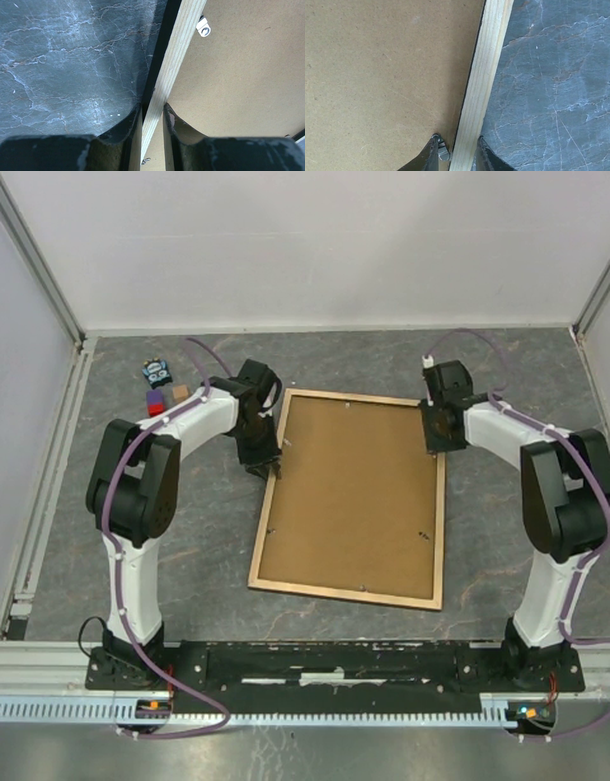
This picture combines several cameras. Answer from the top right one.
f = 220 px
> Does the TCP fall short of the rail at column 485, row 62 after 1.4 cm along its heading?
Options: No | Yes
Yes
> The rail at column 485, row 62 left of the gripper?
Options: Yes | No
No
